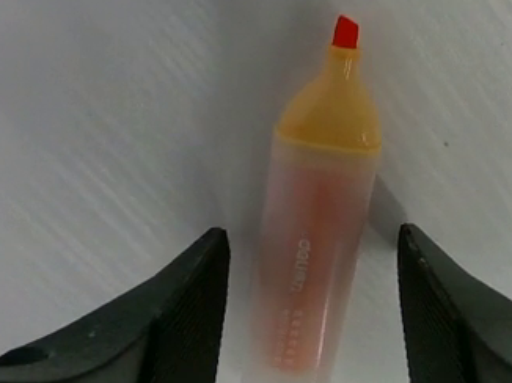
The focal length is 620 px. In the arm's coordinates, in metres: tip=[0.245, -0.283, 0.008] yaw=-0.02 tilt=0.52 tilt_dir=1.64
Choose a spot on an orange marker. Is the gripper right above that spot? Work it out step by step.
Orange marker: at (325, 149)
Where the gripper would land: (308, 238)
Error right in the image ≈ 0.004 m
Error up in the image ≈ 0.026 m
Image right, in the arm's axes = (cos(yaw), sin(yaw)) = (cos(-0.02), sin(-0.02)) = (1.000, -0.020)
Image up, in the arm's axes = (-sin(yaw), cos(yaw)) = (0.020, 1.000)
Move = error right × image right + error up × image up = 0.004 × (1.000, -0.020) + 0.026 × (0.020, 1.000) = (0.005, 0.026) m
New position = tip + move = (0.245, -0.283) + (0.005, 0.026) = (0.250, -0.257) m
Distance to move = √(0.005² + 0.026²) = 0.026 m
Lined up (within 0.02 m)? 0.026 ≥ 0.02, so no
